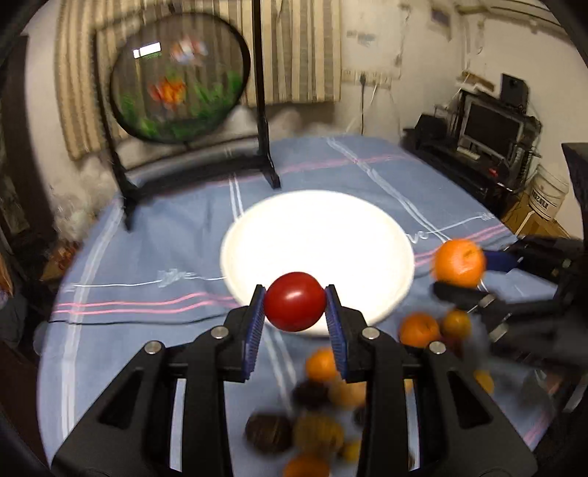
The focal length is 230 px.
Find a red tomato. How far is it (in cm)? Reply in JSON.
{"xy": [294, 301], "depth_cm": 10.2}
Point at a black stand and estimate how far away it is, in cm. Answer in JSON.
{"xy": [176, 84], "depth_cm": 32.6}
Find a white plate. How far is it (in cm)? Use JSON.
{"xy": [319, 235], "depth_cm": 34.4}
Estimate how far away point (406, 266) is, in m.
0.262
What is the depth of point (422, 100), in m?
1.118
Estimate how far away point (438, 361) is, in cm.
5.3
